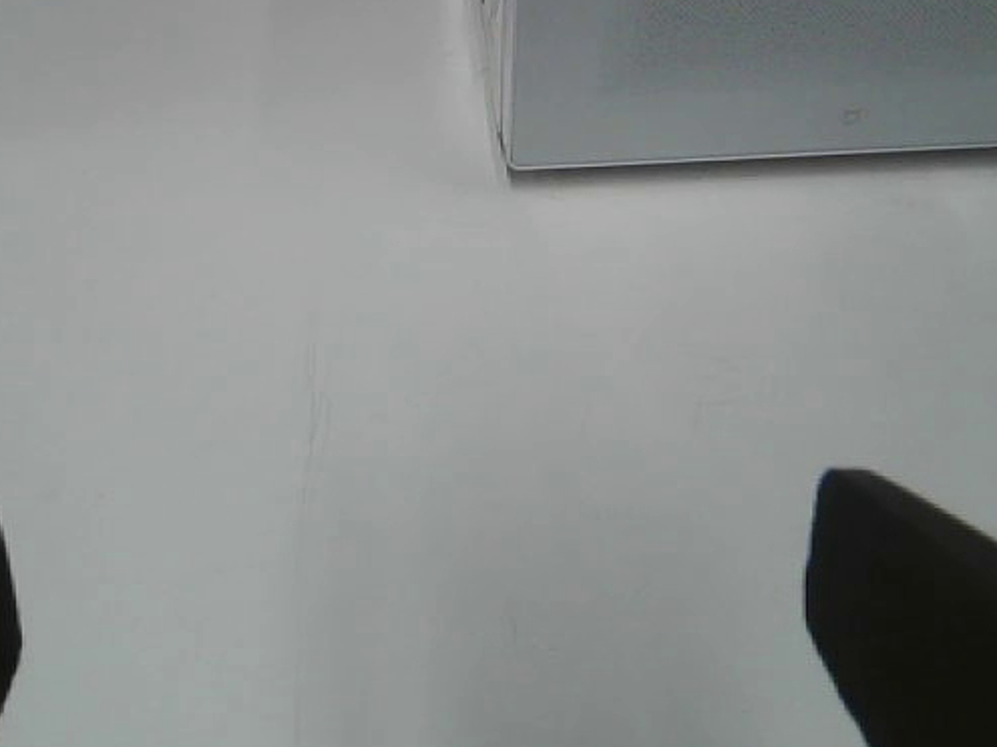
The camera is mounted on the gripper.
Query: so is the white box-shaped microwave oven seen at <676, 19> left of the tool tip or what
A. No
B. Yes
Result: A.
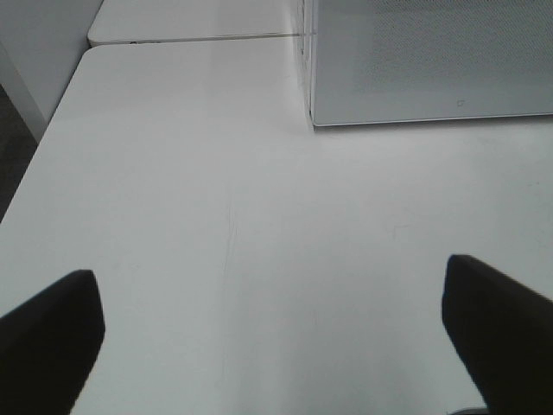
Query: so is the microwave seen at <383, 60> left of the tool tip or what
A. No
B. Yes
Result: A.
